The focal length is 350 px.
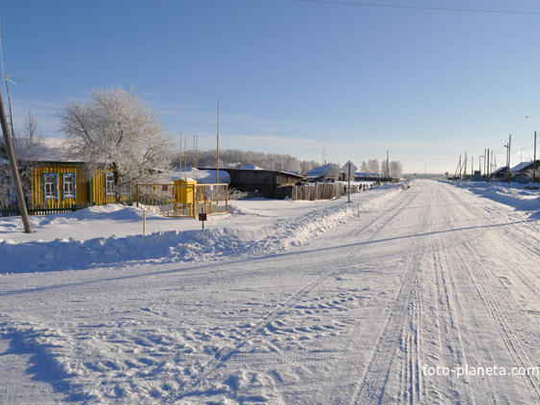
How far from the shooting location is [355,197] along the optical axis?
39699mm

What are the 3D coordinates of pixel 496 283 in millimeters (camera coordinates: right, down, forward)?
(4369, 1574, 6917)

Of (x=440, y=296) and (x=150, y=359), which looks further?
(x=440, y=296)

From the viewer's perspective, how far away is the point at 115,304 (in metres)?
5.81

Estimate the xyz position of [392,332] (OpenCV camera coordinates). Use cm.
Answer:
(162, 171, 472)

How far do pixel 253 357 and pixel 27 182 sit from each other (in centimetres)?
2370

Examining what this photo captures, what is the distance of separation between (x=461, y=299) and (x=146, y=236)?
28.0ft

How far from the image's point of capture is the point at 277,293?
250 inches

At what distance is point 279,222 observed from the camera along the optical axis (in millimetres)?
15721

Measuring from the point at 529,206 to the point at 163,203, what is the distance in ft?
86.8

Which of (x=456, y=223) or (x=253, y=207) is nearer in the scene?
(x=456, y=223)

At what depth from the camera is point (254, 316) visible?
17.2 ft

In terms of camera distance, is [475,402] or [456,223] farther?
[456,223]

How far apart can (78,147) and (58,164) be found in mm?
2514

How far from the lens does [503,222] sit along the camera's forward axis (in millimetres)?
16469

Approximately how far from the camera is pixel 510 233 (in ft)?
43.2

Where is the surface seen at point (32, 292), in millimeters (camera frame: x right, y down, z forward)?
(-4345, 1647, 6446)

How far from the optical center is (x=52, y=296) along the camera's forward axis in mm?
6209

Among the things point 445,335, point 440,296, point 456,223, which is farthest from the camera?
point 456,223

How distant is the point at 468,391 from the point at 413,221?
1472 cm

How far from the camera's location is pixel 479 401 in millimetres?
3307

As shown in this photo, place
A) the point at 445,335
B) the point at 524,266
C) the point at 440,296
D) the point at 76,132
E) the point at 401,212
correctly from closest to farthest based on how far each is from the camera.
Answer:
the point at 445,335, the point at 440,296, the point at 524,266, the point at 401,212, the point at 76,132

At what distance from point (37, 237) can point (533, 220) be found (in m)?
21.4
